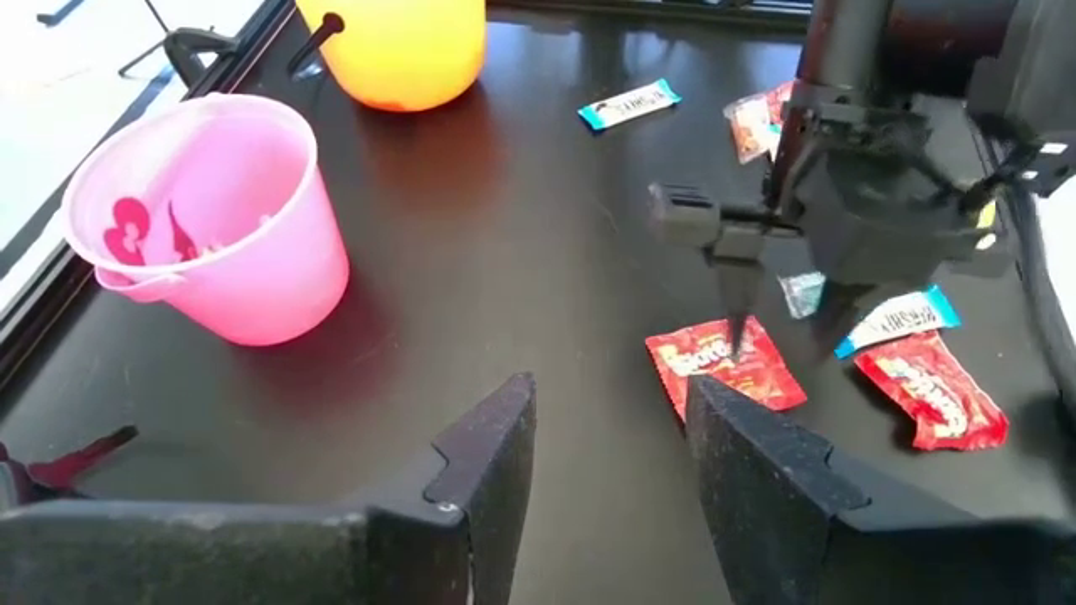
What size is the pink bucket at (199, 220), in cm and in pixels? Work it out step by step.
Real span ~ 15.8 cm
Edges: (169, 109), (231, 339)
Span in pixels = sqrt((231 - 169)**2 + (339 - 109)**2) = 238 px
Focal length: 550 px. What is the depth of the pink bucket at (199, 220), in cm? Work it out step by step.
Distance = focal length * real span / span in pixels = 550 * 15.8 / 238 = 36.5 cm
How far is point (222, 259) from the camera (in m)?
0.293
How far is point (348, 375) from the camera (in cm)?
37.8
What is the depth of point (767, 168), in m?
0.473
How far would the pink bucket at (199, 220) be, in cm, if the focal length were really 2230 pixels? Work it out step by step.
Distance = focal length * real span / span in pixels = 2230 * 15.8 / 238 = 148.0 cm
